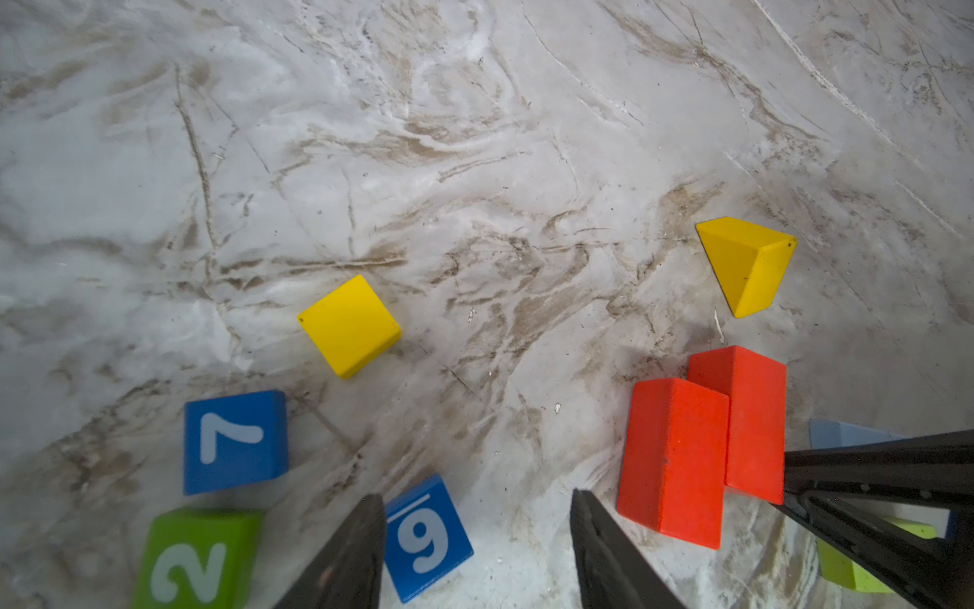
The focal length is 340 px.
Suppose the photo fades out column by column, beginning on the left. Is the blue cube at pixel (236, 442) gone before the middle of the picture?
yes
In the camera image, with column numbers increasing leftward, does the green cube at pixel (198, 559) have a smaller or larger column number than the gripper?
larger
